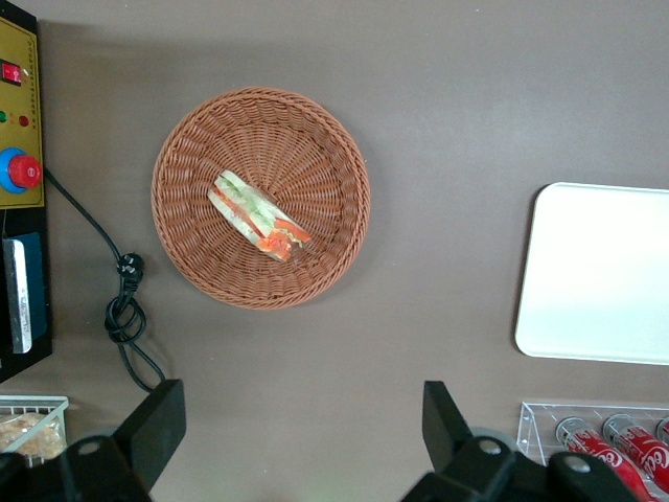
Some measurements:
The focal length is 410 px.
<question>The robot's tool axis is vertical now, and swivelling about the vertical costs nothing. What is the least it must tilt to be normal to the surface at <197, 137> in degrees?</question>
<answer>58</answer>
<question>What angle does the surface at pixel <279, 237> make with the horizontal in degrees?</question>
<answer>66</answer>
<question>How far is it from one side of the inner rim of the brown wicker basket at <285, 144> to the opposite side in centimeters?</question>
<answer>27</answer>
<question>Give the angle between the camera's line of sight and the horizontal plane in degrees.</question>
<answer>81</answer>
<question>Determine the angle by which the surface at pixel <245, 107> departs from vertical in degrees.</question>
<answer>31</answer>
